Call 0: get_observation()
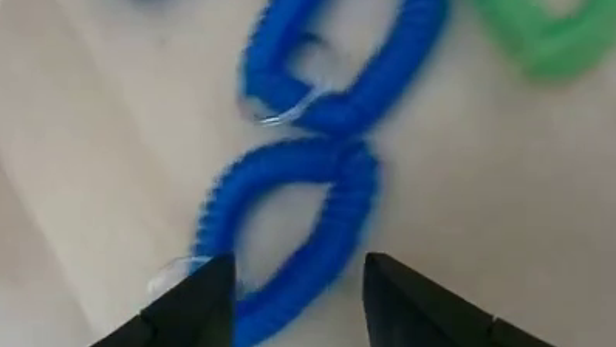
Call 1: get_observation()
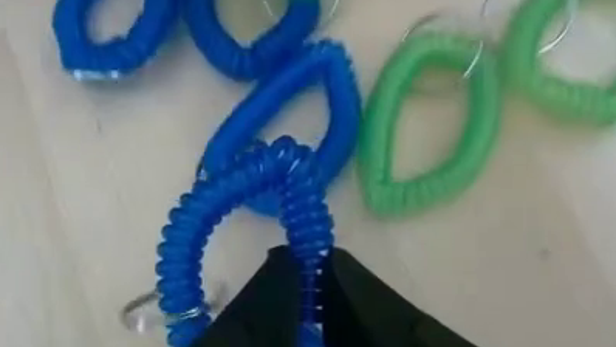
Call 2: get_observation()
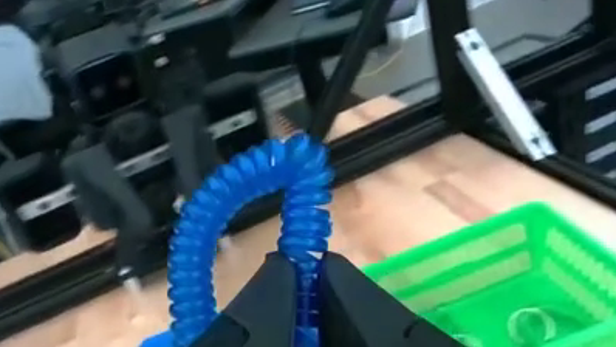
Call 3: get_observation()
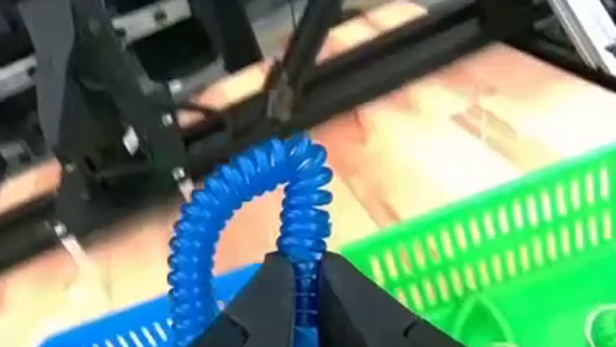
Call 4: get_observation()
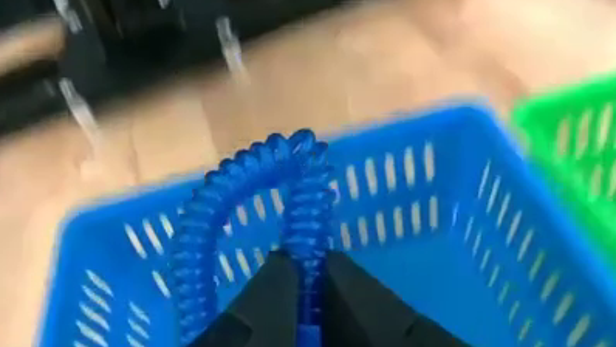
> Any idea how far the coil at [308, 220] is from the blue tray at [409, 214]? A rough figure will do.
approximately 98 millimeters
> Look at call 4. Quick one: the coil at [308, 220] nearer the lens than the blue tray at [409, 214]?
yes
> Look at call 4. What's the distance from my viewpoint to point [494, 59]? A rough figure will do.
approximately 282 millimeters
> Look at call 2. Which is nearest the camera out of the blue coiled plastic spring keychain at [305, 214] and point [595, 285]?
the blue coiled plastic spring keychain at [305, 214]
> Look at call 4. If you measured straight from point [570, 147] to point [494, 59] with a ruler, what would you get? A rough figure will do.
approximately 114 millimeters
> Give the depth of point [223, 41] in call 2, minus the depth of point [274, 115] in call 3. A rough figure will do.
537 millimeters
